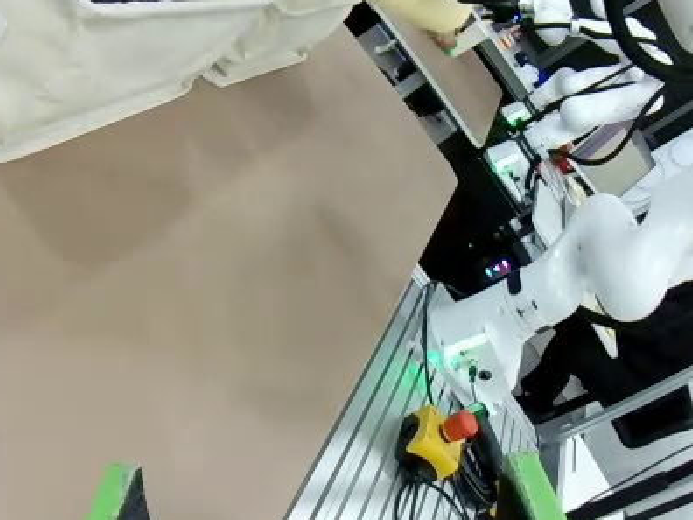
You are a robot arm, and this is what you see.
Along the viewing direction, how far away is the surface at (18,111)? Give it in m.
In this image, the depth of the surface at (18,111) is roughly 0.359 m.

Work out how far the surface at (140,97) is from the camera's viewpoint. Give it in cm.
The surface at (140,97) sits 51.1 cm from the camera.

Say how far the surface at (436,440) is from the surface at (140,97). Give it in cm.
The Euclidean distance from the surface at (436,440) to the surface at (140,97) measures 57.0 cm.

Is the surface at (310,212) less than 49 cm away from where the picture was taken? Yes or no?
No.

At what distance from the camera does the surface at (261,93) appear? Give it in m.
The range from the camera to the surface at (261,93) is 0.721 m.

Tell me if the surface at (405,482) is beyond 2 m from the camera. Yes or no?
No.

